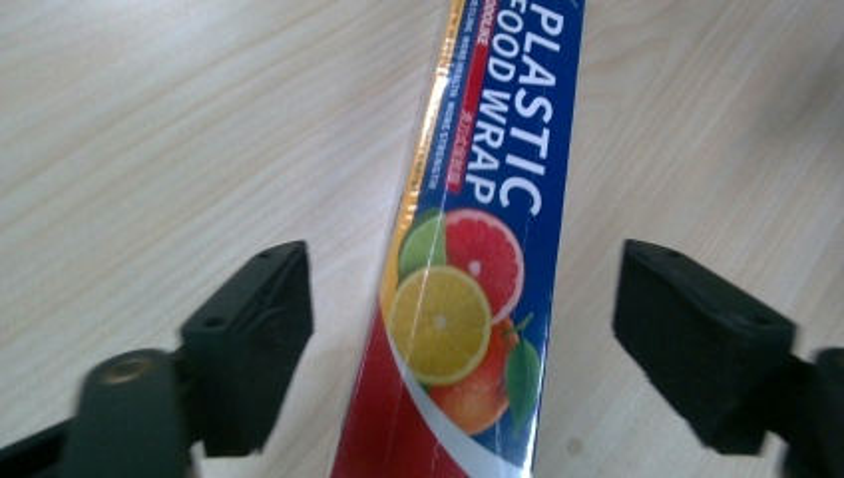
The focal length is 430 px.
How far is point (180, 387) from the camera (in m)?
0.062
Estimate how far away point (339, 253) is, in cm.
17.4
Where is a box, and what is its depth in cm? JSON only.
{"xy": [444, 407], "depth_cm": 11.2}
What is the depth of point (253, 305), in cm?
7.1
